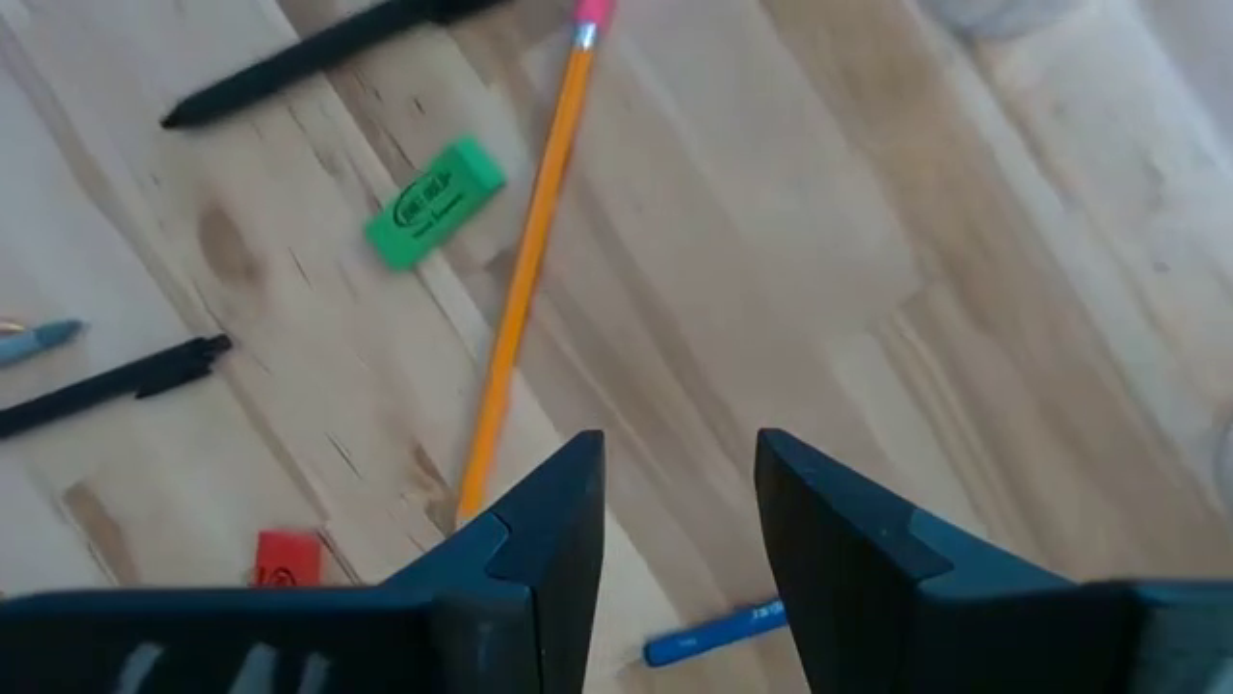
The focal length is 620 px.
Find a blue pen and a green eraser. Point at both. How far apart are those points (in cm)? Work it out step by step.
Blue pen: pixel (763, 617), depth ≈ 20.8 cm
Green eraser: pixel (459, 182), depth ≈ 20.6 cm
Difference in the image plane ≈ 17.7 cm
Depth difference = 20.8 − 20.6 = 0.2 cm
Distance = √(difference in the image plane² + depth difference²) = √(17.7² + 0.2²) = 17.7 cm
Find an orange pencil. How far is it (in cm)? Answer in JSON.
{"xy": [575, 95], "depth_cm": 20.1}
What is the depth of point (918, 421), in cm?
20.2
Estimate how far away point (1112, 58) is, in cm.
18.9
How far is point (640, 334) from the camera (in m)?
0.208
